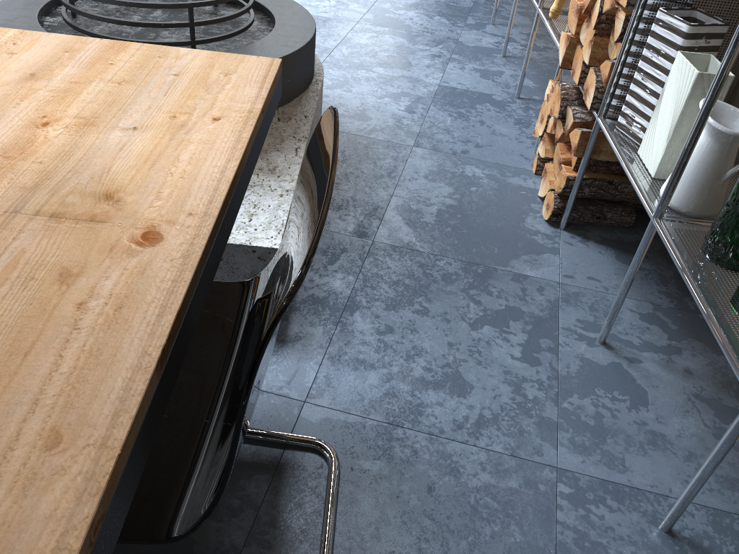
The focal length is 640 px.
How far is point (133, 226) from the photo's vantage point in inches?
31.5

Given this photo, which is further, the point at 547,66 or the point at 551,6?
the point at 547,66

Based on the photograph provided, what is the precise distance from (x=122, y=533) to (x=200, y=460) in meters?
0.13

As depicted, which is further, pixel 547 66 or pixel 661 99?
pixel 547 66

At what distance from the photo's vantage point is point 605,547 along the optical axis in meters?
1.31

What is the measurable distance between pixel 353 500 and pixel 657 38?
1422mm

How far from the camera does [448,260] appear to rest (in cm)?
203

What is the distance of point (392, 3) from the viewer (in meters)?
4.13

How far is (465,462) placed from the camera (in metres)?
1.44

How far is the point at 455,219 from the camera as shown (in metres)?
2.21

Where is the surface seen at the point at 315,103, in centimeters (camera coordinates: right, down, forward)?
(-19, -61, 225)

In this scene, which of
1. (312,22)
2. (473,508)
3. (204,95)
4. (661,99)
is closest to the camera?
(204,95)

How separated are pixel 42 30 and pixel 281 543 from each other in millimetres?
1787

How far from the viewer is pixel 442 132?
2.74 meters

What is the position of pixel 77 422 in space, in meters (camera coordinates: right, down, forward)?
(-0.26, 0.13, 0.57)

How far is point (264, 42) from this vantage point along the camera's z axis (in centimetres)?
219

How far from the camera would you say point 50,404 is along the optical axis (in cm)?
58

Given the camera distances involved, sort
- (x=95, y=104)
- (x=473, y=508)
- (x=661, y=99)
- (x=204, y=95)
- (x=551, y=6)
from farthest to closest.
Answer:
(x=551, y=6) → (x=661, y=99) → (x=473, y=508) → (x=204, y=95) → (x=95, y=104)

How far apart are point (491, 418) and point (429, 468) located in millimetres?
223

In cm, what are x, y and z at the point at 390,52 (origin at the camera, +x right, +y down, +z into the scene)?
(11, -120, 343)

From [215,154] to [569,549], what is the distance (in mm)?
1033

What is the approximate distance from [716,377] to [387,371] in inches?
35.3

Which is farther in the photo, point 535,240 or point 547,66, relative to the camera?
point 547,66
